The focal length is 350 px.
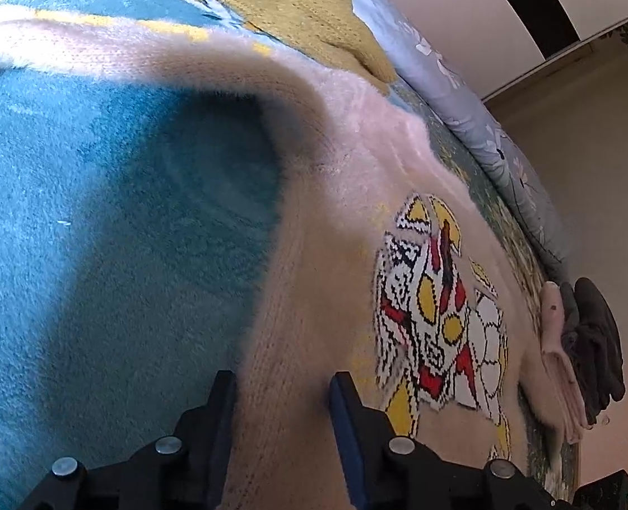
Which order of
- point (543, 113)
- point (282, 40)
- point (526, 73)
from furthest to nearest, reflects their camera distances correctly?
point (543, 113)
point (526, 73)
point (282, 40)

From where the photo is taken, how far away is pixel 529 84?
9.238 ft

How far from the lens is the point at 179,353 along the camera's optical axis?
0.110 m

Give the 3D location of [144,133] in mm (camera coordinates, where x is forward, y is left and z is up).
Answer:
(141, 77, 60)

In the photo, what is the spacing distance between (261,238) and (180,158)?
0.055m

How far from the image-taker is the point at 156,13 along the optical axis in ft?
0.649

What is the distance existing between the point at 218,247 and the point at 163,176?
41 millimetres

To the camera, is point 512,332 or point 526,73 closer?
point 512,332

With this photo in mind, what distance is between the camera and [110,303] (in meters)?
0.101

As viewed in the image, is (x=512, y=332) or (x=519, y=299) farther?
(x=519, y=299)

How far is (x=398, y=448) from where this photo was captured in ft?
0.241

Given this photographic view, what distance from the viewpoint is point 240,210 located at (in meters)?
0.158

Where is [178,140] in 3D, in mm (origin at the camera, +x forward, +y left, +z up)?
(153, 64, 58)

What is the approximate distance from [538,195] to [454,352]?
94.5cm

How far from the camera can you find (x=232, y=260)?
0.465 ft

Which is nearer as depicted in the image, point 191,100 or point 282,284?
point 282,284

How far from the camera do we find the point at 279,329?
0.120m

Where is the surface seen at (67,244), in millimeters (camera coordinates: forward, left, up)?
(98, 85, 6)

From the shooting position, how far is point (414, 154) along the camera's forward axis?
0.297 meters

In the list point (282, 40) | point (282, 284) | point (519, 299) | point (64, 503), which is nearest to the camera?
point (64, 503)

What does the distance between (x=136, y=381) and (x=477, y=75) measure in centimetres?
207.3

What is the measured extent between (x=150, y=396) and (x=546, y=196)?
1.245 metres
